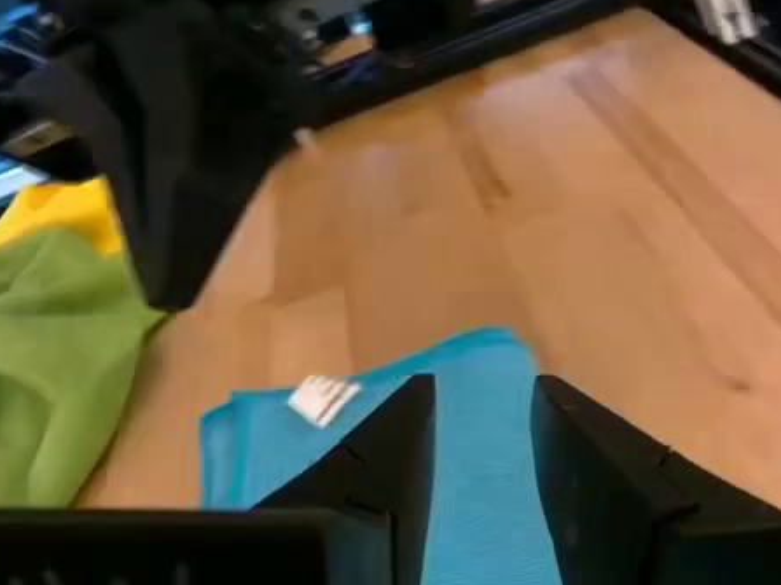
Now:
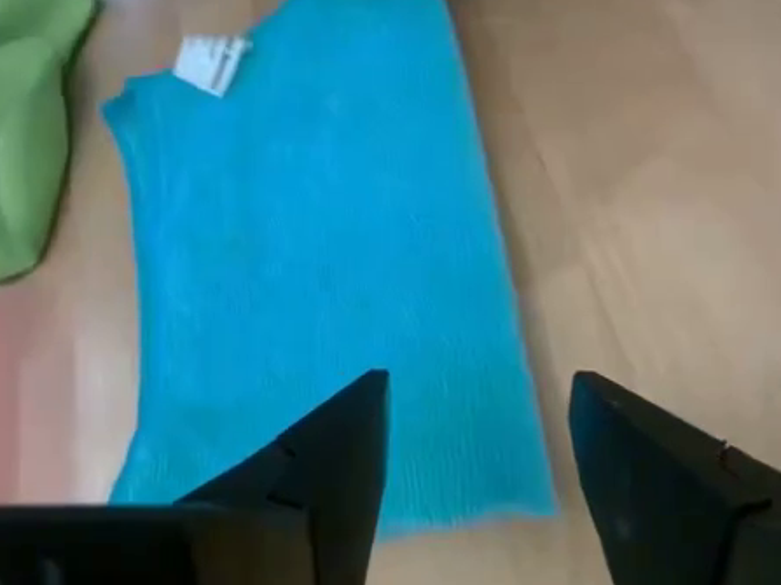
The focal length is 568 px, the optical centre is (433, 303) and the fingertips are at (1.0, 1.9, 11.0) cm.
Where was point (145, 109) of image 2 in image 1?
[244, 421]
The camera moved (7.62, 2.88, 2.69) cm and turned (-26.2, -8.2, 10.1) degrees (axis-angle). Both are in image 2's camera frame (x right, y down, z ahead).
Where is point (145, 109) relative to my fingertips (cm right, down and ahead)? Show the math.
Match in image 1: (244, 421)
Lens distortion: small
Corrected for the turn = (244, 421) rotated by (26.2, 8.2, -10.1) degrees = (331, 182)
Parallax in x = 331 - 145 = 186 px
Pixels from centre = 331 - 433 = -102 px
Depth = (focal length · move right - pixels from centre · move ahead) / parallax = (568 · 7.62 - (-102) · 2.69) / 186 = (4328.16 - (-274.38)) / 186 = 4602.54 / 186 = 24.7 cm
Right of the camera ≈ -12.6 cm
Down from the camera ≈ -8.6 cm
From the fingertips = (right, down, depth) - fingertips = (-12.6, -8.6, 24.7) - (1.0, 1.9, 11.0) = (-13.6, -10.5, 13.7) cm
Between the fingers? no
